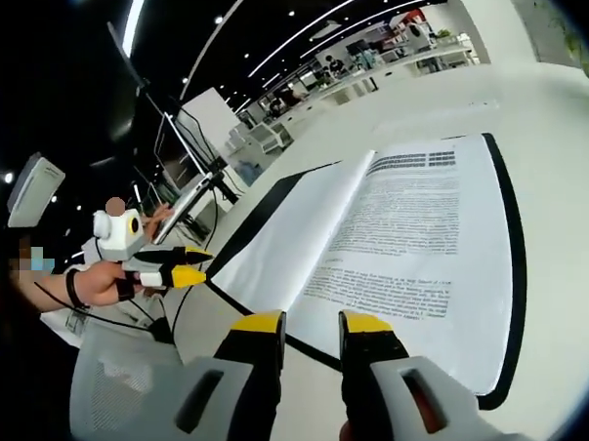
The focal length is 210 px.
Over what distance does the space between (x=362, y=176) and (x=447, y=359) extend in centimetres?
25.1

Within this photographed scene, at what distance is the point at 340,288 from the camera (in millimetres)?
167

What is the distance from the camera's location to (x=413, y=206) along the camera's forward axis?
18.0cm

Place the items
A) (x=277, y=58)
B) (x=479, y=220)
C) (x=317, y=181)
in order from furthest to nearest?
(x=277, y=58)
(x=317, y=181)
(x=479, y=220)

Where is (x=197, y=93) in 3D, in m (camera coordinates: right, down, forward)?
(-2.368, -3.046, 3.868)

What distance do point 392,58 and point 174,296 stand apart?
12.777 ft

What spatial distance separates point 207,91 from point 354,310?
213.06 inches

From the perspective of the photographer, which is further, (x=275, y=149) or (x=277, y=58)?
(x=277, y=58)

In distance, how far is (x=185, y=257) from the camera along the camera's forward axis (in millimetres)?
300

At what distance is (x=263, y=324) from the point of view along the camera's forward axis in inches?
3.50

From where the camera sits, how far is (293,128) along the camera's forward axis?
108.69 inches

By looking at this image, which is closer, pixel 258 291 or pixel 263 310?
pixel 263 310

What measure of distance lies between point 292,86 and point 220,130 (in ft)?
7.29

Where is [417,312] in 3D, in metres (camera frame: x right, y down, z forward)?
(0.080, 0.061, 0.108)

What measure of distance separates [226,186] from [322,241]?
62.1 cm

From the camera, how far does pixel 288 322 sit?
17.4 cm

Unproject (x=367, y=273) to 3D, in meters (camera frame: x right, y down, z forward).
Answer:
(0.061, 0.044, 0.160)

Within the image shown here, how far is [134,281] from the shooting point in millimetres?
216

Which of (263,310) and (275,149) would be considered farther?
(275,149)

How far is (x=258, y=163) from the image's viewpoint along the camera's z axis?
3.81m

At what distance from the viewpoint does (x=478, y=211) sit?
12.5cm

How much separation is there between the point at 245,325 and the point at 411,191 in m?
0.20

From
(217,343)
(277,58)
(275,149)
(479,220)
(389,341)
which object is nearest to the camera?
(389,341)
